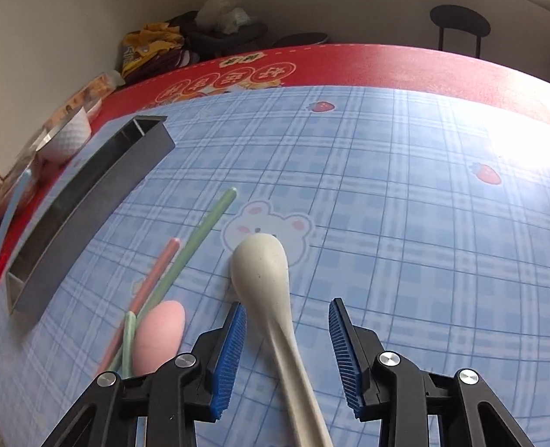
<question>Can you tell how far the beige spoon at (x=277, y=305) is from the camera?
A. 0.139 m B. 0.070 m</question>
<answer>A</answer>
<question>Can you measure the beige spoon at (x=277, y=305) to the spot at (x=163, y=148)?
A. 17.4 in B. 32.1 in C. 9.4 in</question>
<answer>C</answer>
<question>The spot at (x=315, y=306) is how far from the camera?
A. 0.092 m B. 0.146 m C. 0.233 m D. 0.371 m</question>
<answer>B</answer>
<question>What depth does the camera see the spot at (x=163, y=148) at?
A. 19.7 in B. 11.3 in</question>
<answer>B</answer>
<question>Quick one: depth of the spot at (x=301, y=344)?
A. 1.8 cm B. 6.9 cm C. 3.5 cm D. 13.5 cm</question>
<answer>D</answer>
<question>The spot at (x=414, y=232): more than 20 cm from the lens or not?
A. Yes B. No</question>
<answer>B</answer>
